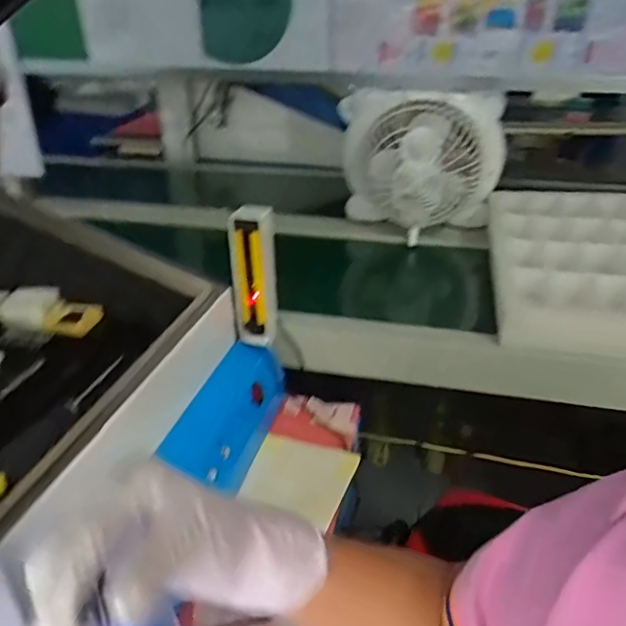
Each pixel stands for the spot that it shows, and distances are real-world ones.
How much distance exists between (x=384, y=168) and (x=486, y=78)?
0.194m

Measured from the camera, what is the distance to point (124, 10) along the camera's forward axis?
1.021 m

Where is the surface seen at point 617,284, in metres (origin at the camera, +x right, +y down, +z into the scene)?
(0.372, -0.035, 0.694)

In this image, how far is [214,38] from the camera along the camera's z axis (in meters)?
1.056

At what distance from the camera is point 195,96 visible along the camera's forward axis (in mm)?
1276

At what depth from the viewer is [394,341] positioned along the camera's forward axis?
686mm

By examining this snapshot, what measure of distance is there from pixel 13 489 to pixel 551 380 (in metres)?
0.551

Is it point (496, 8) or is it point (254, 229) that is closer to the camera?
point (254, 229)

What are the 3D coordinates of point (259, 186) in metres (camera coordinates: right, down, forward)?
(-0.130, -0.308, 1.380)

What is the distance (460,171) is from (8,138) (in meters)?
0.814

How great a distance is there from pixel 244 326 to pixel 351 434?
0.180m

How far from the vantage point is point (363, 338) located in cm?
69.4

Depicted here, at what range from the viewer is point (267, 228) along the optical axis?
2.079 feet

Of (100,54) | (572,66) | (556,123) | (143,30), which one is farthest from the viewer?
(556,123)

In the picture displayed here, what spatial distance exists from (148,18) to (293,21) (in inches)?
9.91

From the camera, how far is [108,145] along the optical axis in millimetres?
1594

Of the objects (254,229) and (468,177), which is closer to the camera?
(254,229)

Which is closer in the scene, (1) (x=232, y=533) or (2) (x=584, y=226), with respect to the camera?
(1) (x=232, y=533)

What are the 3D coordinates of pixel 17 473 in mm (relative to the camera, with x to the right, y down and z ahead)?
(-220, 120, 424)

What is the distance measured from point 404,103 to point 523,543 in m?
0.710

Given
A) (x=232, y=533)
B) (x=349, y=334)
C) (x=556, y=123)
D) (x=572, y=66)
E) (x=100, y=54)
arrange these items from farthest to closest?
(x=556, y=123) > (x=100, y=54) > (x=572, y=66) > (x=349, y=334) > (x=232, y=533)

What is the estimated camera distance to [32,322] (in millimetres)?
638

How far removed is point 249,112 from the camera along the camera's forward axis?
1.410 meters
